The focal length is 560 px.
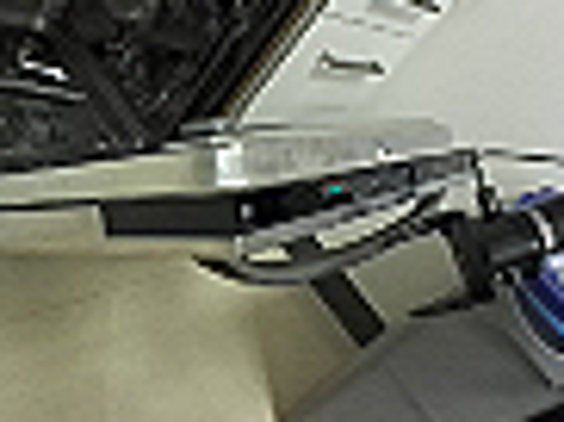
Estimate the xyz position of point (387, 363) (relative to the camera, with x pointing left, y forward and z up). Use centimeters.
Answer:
(-20.2, 111.6, -29.6)

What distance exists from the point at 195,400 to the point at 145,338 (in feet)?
0.553

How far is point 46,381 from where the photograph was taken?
977 mm

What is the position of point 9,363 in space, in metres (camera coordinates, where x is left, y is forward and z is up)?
(0.488, 0.954, -0.273)

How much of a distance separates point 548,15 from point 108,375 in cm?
117.3

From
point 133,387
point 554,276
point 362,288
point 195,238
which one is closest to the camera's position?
point 195,238

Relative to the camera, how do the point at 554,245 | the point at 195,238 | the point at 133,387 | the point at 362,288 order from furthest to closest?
the point at 362,288 → the point at 133,387 → the point at 554,245 → the point at 195,238

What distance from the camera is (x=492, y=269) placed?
27.01 inches

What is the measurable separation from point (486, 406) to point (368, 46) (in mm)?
772

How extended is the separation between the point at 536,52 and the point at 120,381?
111.3cm

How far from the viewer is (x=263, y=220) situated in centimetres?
44.6

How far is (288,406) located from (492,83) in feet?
2.875

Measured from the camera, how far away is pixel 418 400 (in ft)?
3.589

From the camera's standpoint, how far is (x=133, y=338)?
3.823 feet

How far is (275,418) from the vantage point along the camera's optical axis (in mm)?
1276

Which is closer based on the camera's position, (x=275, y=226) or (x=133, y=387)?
(x=275, y=226)

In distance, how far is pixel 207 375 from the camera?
1.233 meters

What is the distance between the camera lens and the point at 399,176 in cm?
60.4

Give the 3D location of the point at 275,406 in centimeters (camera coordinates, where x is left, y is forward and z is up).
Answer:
(1.6, 130.1, -45.4)

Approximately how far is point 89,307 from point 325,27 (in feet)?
2.424

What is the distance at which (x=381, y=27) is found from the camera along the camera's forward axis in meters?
1.256

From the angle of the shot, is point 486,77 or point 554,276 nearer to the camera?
point 554,276

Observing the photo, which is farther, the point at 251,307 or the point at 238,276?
the point at 251,307
